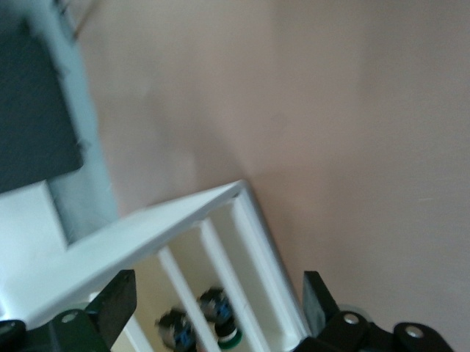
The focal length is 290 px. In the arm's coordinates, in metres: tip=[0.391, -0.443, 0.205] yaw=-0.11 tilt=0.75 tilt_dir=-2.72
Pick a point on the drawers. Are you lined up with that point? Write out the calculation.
Drawers: pixel (246, 243)
Going straight down, the gripper lands at: (347, 169)
Error right in the image ≈ -0.125 m
Error up in the image ≈ -0.146 m
Image right, in the arm's axes = (cos(yaw), sin(yaw)) = (cos(-0.11), sin(-0.11)) = (0.994, -0.110)
Image up, in the arm's axes = (-sin(yaw), cos(yaw)) = (0.110, 0.994)
Move = error right × image right + error up × image up = -0.125 × (0.994, -0.110) + (-0.146) × (0.110, 0.994) = (-0.140, -0.131) m
Goal = tip + move = (0.391, -0.443) + (-0.140, -0.131) = (0.251, -0.574) m
Length of the move = √((-0.140)² + (-0.131)²) = 0.192 m
Lined up (within 0.02 m)? 0.192 ≥ 0.02, so no
